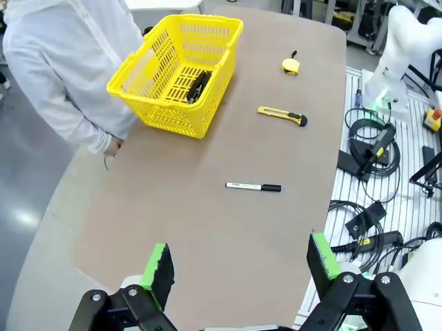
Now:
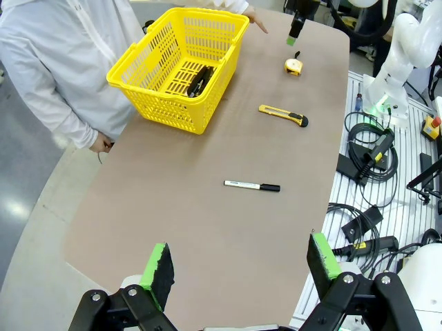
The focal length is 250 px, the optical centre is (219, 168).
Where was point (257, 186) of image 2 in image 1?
[259, 187]
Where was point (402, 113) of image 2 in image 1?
[403, 106]
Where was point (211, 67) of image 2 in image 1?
[209, 72]
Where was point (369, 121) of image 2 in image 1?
[370, 117]
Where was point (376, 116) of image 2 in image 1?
[377, 111]
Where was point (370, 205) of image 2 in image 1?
[373, 200]
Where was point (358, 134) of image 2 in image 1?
[358, 130]
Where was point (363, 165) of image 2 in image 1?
[365, 161]
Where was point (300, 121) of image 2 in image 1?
[299, 120]
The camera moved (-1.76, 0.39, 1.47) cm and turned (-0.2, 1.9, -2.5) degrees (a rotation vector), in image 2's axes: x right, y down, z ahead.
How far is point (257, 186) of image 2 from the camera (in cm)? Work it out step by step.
In image 1: (259, 187)
Lens distortion: small
Without the rotation = (259, 187) rotated by (0.2, -1.9, 2.5) degrees = (250, 188)
Parallax in x = 250 − 257 = -7 px, too small to triangulate
Estimated depth ≈ 59.1 cm
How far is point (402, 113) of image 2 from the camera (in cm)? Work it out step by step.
In image 1: (403, 106)
Lens distortion: too large to triangulate
Estimated depth ≈ 80.7 cm
